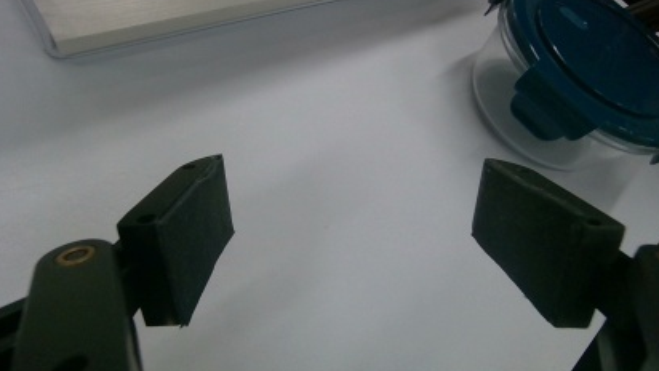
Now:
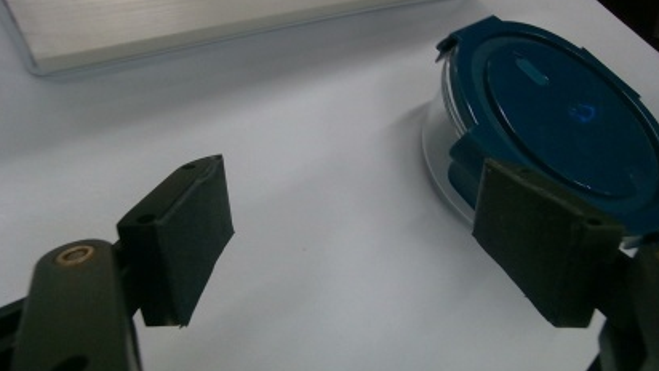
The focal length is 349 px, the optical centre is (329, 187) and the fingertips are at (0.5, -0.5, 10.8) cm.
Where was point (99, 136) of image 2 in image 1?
[119, 119]
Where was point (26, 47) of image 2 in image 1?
[45, 28]
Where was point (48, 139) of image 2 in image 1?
[71, 122]
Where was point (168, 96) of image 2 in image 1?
[185, 79]
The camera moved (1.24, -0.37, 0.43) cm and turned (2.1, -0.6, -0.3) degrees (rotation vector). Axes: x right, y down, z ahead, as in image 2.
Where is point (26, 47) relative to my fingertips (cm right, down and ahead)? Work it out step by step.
Same point in image 1: (45, 28)
Lens distortion: small
Corrected for the turn = (45, 28) rotated by (-2.1, 0.6, 0.3) degrees = (56, 43)
Parallax in x = 56 - 26 = 30 px
Pixels from centre = 56 - 329 = -273 px
Depth = (focal length · move right - pixels from centre · move ahead) / parallax = (349 · 1.24 - (-273) · 0.43) / 30 = (432.76 - (-117.39)) / 30 = 550.15 / 30 = 18.3 cm
Right of the camera ≈ -16.1 cm
Down from the camera ≈ -7.4 cm
From the fingertips = (right, down, depth) - fingertips = (-16.1, -7.4, 18.3) - (0.5, -0.5, 10.8) = (-16.6, -6.9, 7.5) cm
Between the fingers? no
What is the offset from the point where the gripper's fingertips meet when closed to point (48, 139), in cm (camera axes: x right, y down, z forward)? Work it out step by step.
Same point in image 1: (71, 122)
Lens distortion: small
Corrected for the turn = (71, 122) rotated by (-2.1, 0.6, 0.3) degrees = (78, 134)
Parallax in x = 78 - 48 = 30 px
Pixels from centre = 78 - 329 = -251 px
Depth = (focal length · move right - pixels from centre · move ahead) / parallax = (349 · 1.24 - (-251) · 0.43) / 30 = (432.76 - (-107.93)) / 30 = 540.69 / 30 = 18.0 cm
Right of the camera ≈ -14.7 cm
Down from the camera ≈ -2.5 cm
From the fingertips = (right, down, depth) - fingertips = (-14.7, -2.5, 18.0) - (0.5, -0.5, 10.8) = (-15.2, -2.0, 7.2) cm
Between the fingers? no
